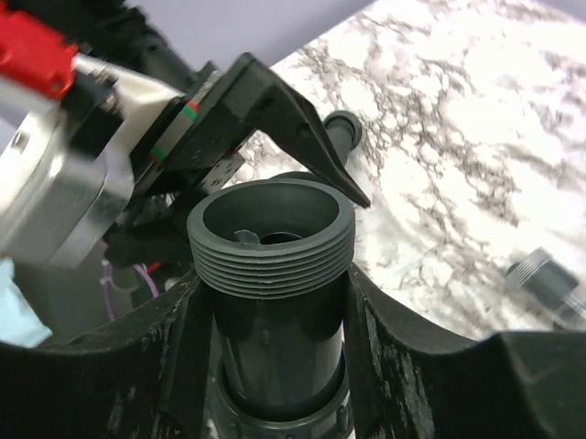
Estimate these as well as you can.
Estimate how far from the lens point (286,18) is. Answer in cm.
It's roughly 72.9 centimeters from the lens.
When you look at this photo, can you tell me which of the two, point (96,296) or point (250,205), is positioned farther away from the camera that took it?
Point (96,296), it's more distant.
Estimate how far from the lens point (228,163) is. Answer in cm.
It's 21.8 centimeters away.
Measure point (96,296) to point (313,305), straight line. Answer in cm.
Around 62.4 centimeters, point to point.
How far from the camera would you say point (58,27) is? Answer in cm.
16.5 centimeters, roughly.
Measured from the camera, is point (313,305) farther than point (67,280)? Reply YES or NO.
NO
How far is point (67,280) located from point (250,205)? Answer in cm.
It's about 64.2 centimeters.
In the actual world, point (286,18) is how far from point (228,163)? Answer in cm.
Straight line: 63.7 centimeters.
